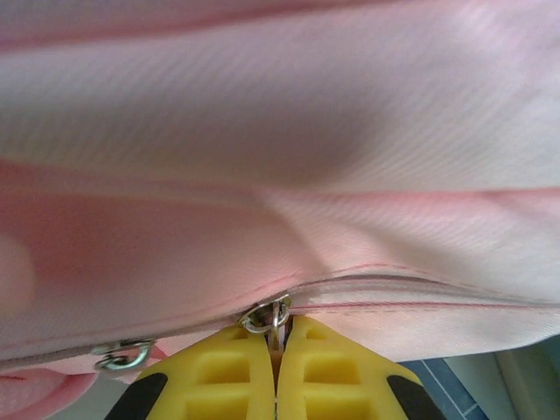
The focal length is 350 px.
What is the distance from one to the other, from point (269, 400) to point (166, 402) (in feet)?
0.06

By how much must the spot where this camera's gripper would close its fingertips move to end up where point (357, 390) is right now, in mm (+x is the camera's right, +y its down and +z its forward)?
(14, -4, -35)

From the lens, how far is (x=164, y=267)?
79mm

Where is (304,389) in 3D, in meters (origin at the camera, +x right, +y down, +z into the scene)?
(0.005, 0.031, 0.059)

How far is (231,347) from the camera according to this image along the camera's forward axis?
73mm

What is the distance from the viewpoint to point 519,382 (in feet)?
0.54

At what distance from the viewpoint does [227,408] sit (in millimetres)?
59

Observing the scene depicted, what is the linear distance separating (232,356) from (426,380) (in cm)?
13.2

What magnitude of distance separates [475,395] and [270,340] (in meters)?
0.15

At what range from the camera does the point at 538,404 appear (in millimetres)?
157

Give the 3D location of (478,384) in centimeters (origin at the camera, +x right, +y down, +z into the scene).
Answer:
(10.1, 8.5, 16.8)

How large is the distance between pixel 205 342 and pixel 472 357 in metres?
0.16

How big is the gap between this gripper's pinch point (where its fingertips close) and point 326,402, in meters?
0.04

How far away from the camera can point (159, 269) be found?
0.260 feet

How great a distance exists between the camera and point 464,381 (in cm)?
16.9

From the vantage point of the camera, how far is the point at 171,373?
2.51 inches

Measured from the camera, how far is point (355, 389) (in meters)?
0.06

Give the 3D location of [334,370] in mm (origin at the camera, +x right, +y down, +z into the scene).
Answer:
(13, 33, 72)
